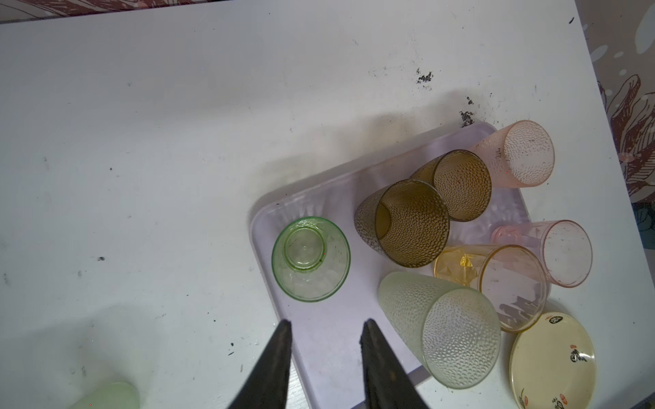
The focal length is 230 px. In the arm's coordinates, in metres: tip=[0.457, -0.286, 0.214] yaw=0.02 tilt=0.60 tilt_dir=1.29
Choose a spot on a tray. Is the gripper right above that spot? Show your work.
Tray: at (328, 321)
Where the gripper would land: (293, 261)
Offset right in the picture ≈ 0.045 m
Offset up in the picture ≈ -0.072 m
Picture right, in the arm's axes = (cos(yaw), sin(yaw)) = (cos(0.02), sin(0.02)) = (1.000, 0.020)
Picture up, in the arm's axes = (-sin(yaw), cos(yaw)) = (-0.020, 1.000)
Move = offset right · picture right + offset up · picture up = 0.045 · (1.000, 0.020) + (-0.072) · (-0.020, 1.000) = (0.046, -0.071) m
Target = tip + move = (0.457, -0.286) + (0.046, -0.071) = (0.503, -0.357) m
Length of the move = √(0.046² + (-0.071)²) = 0.085 m
Lined up (within 0.02 m)? 0.085 ≥ 0.02, so no
